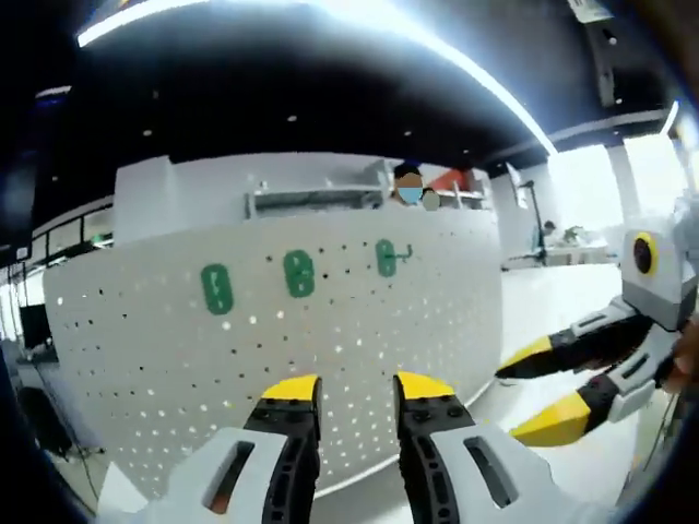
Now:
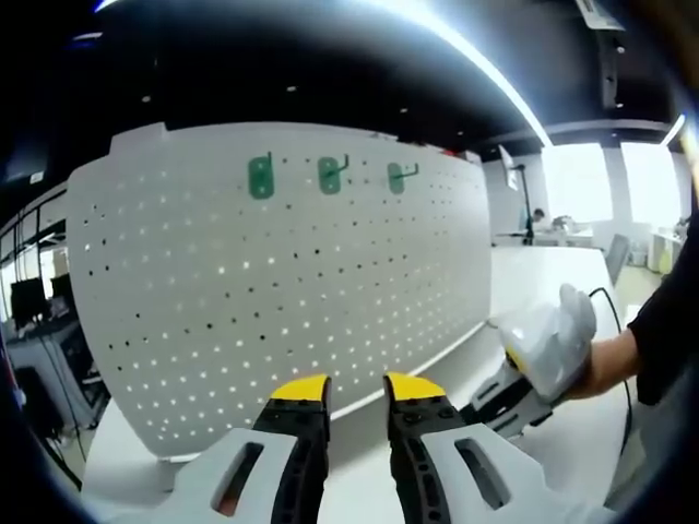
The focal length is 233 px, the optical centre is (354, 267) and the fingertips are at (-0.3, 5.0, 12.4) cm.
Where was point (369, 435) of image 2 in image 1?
[376, 503]
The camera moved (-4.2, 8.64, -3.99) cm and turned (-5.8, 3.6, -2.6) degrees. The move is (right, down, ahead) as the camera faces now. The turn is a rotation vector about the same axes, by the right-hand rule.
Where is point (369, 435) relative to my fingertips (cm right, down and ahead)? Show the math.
In image 1: (376, 503)
Lens distortion: too large to triangulate
Depth by eye ≈ 23.9 cm
Right of the camera ≈ 2.0 cm
Down from the camera ≈ 21.3 cm
Offset = (right, down, depth) − fingertips = (2.0, 21.3, 23.9) − (-0.3, 5.0, 12.4) = (2.3, 16.3, 11.5) cm
If I closed now, would that point be between the fingertips? no
